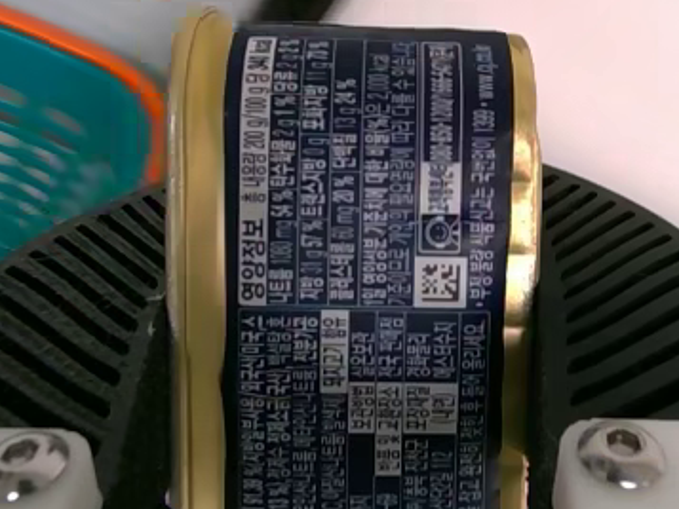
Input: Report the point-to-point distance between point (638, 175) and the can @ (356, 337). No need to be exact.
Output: about 52 cm
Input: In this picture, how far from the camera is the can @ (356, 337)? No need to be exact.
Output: about 10 cm
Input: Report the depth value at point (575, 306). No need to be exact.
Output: about 9 cm
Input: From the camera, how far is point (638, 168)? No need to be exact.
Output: about 55 cm
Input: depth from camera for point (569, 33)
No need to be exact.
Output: about 45 cm
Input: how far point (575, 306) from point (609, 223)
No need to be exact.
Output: about 2 cm
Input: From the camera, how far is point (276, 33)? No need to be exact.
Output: about 10 cm
